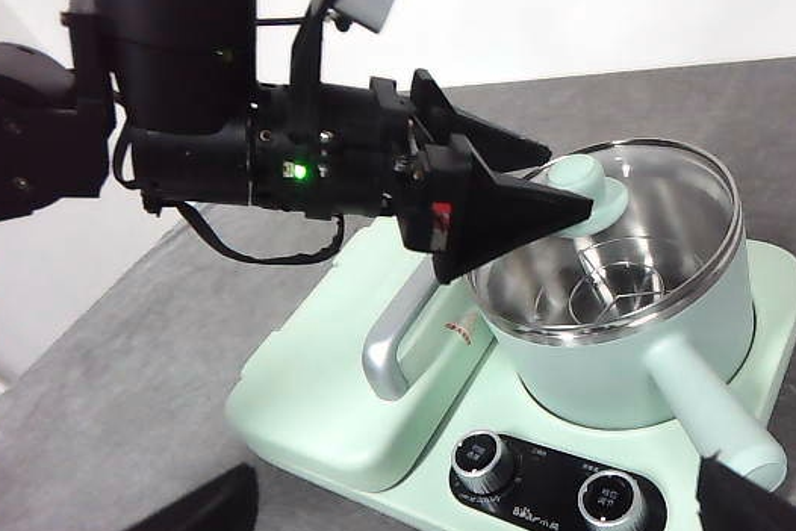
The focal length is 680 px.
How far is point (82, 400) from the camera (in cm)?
74.2
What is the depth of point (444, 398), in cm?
44.9
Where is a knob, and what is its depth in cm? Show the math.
Position in the image: (610, 496)
Edges: (586, 521), (642, 493)
Span in the image = √((642 - 586)² + (521 - 493)²) = 63 px
Physical span ≈ 3.2 cm
Depth = focal length · physical span / span in the image = 680 · 3.2 / 63 = 34.5 cm
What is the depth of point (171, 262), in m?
0.886
